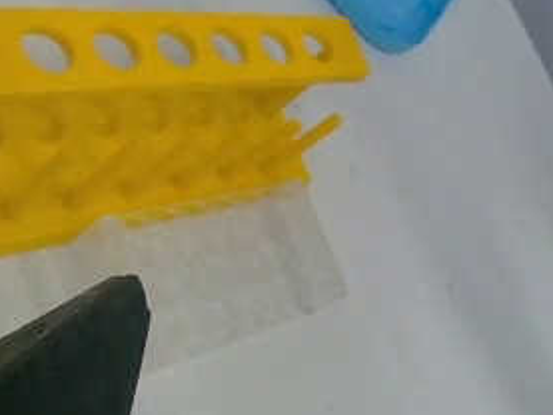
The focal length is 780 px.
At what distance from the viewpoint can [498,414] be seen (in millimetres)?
543

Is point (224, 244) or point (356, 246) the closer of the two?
point (224, 244)

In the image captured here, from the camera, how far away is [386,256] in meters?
0.54

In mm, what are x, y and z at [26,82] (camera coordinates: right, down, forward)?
(-95, -48, 313)

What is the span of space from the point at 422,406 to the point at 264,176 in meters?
0.18

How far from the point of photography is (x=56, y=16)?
1.097 ft

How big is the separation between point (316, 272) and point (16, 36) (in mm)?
238

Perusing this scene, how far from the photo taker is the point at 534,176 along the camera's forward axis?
0.70 metres

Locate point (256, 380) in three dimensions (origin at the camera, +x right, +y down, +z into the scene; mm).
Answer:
(-10, 94, 433)

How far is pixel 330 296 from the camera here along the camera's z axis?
0.49 meters

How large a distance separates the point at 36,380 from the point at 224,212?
1.169 feet

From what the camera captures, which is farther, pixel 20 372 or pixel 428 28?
pixel 428 28

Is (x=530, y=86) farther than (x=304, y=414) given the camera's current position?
Yes

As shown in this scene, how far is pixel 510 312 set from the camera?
60.0 cm

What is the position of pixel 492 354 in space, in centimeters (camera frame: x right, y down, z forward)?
(16.0, 10.9, 56.5)

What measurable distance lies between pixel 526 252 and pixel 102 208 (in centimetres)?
38.5

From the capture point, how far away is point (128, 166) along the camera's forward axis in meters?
0.42

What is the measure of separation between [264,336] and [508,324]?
0.24 meters

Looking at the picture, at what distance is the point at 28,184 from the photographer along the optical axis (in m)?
0.38

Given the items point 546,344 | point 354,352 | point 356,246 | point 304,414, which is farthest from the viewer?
point 546,344

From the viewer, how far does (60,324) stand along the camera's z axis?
117mm

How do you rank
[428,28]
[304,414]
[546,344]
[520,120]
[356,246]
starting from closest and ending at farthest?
[304,414], [356,246], [546,344], [428,28], [520,120]

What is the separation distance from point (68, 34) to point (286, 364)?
0.22m
